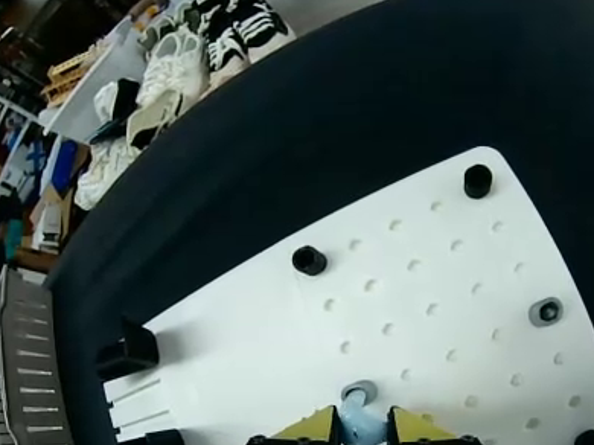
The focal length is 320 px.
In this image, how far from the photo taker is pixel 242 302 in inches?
6.17

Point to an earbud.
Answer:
(361, 427)

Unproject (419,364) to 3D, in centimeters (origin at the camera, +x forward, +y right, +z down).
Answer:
(10.9, 4.7, 5.5)

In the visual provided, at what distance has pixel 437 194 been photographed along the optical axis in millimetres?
131

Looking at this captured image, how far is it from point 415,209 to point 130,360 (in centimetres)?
16.6

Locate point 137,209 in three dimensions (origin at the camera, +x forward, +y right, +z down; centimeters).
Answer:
(24.9, -13.5, -1.7)

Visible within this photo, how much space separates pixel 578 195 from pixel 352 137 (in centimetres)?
11.9

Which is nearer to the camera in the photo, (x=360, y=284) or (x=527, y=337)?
(x=527, y=337)

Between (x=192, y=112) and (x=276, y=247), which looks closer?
(x=276, y=247)

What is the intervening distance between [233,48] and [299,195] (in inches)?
24.75

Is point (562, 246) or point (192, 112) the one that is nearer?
point (562, 246)

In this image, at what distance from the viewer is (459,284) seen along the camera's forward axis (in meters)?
0.113

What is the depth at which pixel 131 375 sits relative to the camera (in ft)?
0.601

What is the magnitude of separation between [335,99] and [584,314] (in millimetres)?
175

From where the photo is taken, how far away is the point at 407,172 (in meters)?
0.148

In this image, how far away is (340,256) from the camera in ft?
0.462

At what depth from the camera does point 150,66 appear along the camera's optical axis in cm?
72.0

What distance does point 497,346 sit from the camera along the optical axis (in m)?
0.097
